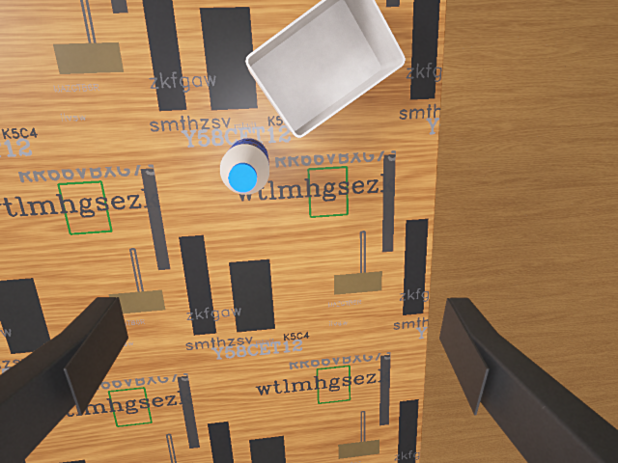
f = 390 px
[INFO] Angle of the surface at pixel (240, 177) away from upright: 90 degrees
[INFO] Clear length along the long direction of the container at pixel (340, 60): 15.7 cm
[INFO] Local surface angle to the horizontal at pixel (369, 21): 90 degrees
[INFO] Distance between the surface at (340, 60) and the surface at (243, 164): 25.0 cm
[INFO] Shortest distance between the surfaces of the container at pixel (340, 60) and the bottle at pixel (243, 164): 4.3 cm
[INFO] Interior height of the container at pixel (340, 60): 9.4 cm
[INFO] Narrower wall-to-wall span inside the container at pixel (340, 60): 10.7 cm
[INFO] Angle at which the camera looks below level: 71 degrees
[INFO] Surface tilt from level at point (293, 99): 0 degrees
